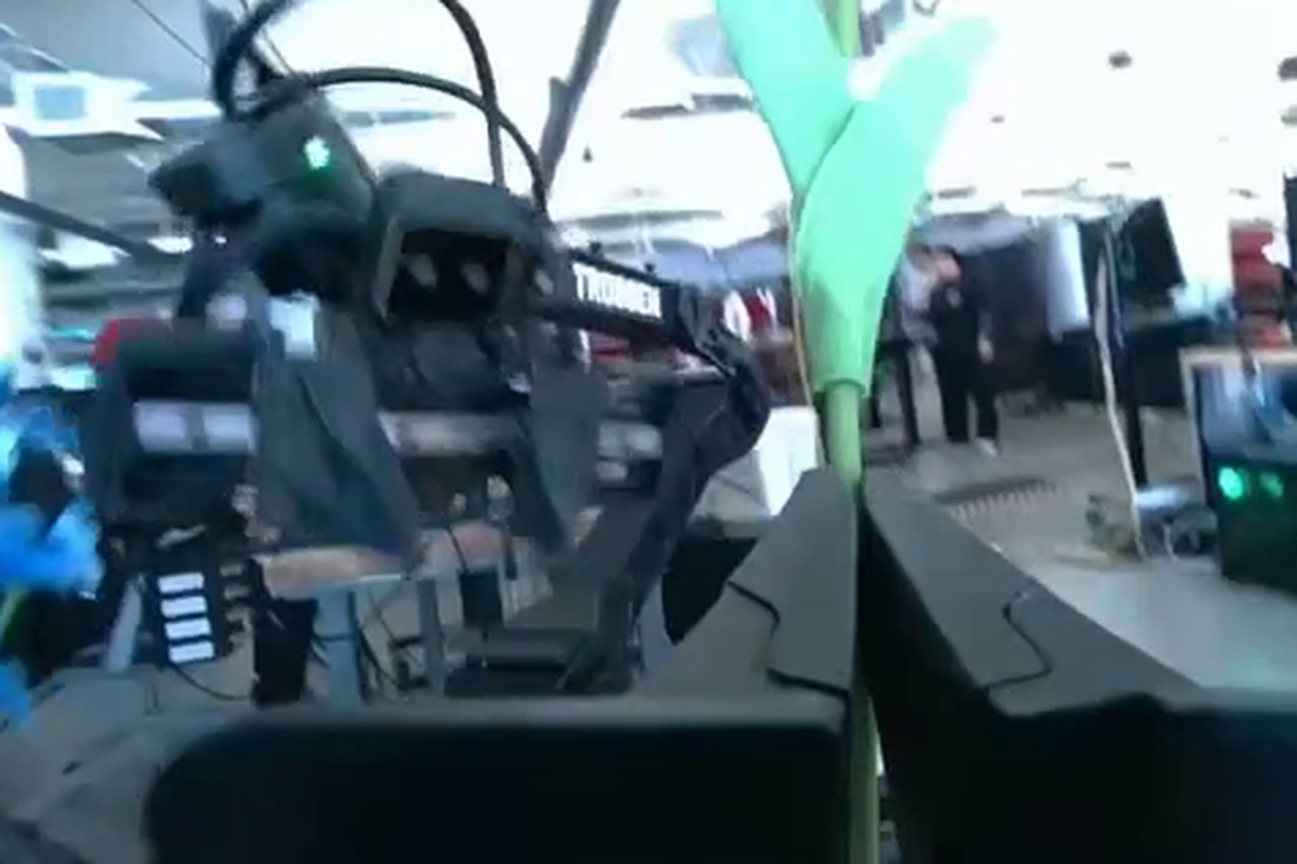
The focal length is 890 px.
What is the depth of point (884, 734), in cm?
8.6
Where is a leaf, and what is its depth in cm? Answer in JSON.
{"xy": [867, 192], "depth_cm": 12.7}
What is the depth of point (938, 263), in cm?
475.9
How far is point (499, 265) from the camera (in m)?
0.307
